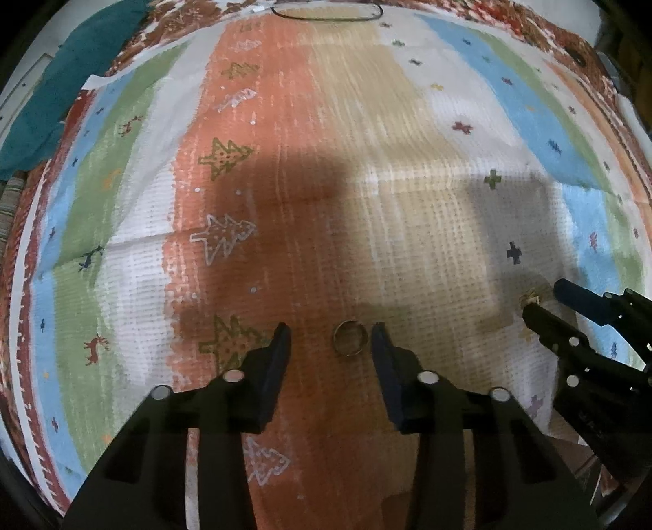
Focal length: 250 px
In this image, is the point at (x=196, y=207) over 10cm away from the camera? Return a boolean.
True
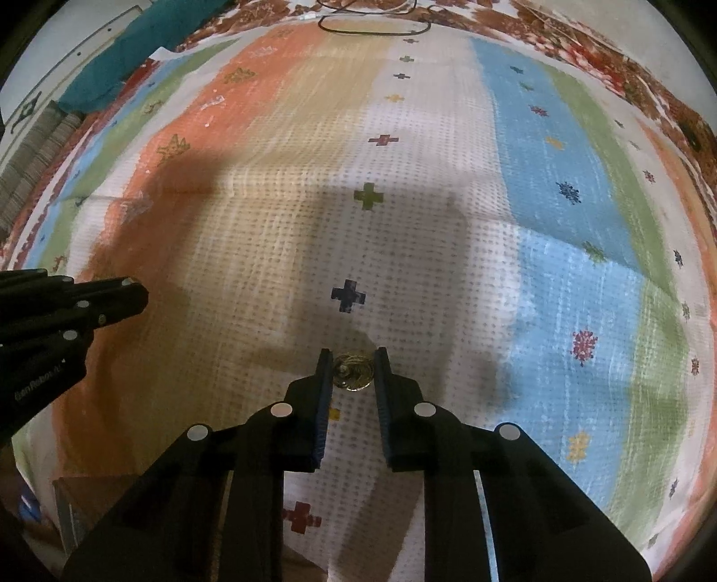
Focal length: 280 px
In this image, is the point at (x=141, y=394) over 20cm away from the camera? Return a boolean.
False
